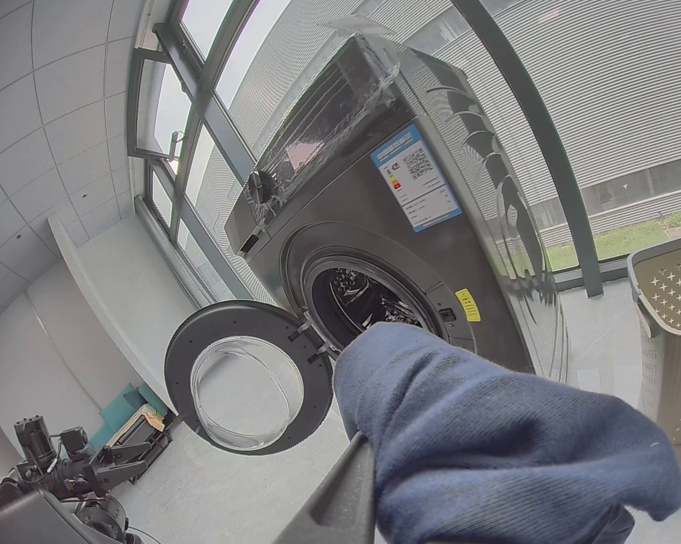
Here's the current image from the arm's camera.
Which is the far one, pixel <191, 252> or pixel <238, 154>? pixel <191, 252>
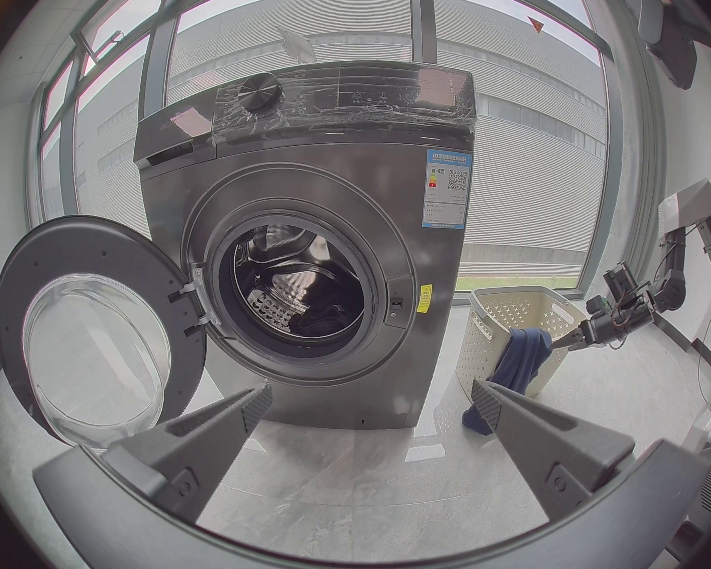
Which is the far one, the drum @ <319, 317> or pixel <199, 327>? drum @ <319, 317>
